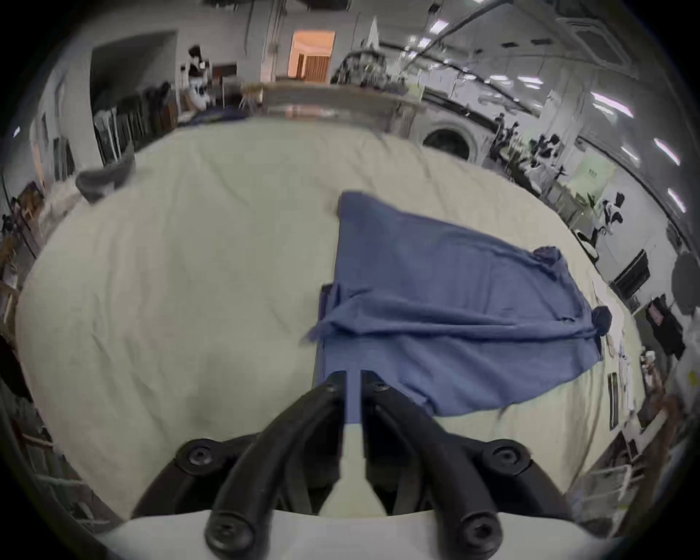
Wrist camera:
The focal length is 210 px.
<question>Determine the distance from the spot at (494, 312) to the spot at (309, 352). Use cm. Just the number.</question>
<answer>23.7</answer>
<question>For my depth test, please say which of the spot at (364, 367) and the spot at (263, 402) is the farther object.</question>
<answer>spot at (364, 367)</answer>
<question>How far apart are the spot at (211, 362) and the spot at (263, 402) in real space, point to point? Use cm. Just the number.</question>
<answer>5.5</answer>
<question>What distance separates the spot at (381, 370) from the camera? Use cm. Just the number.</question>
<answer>16.8</answer>
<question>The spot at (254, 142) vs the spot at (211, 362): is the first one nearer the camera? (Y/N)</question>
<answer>N</answer>
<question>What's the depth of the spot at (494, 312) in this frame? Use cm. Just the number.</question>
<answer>23.2</answer>
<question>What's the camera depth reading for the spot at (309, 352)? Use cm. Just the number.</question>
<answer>16.5</answer>
